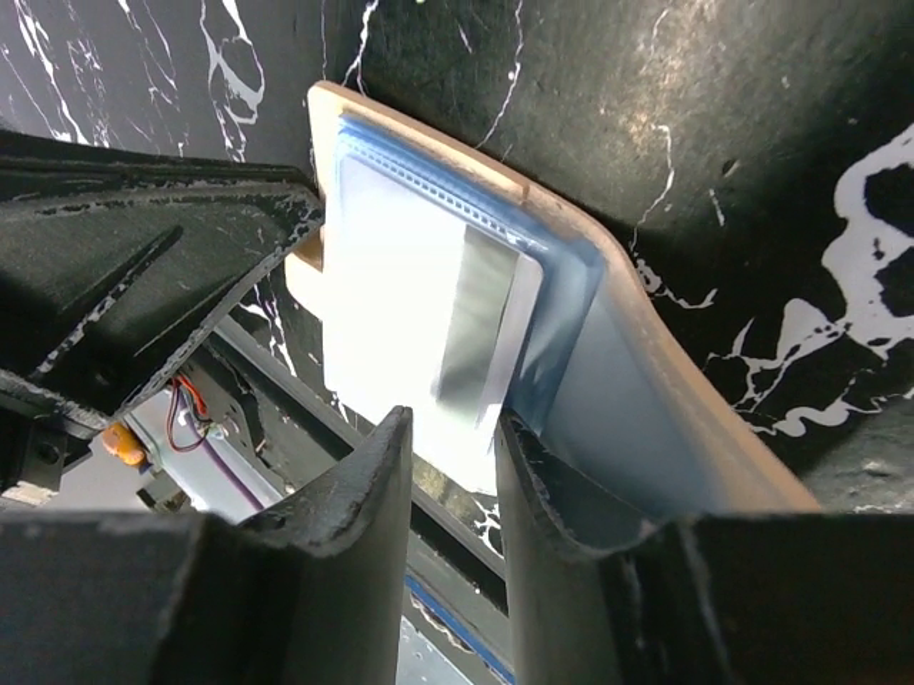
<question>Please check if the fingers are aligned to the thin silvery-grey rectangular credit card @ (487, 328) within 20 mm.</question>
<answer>nope</answer>
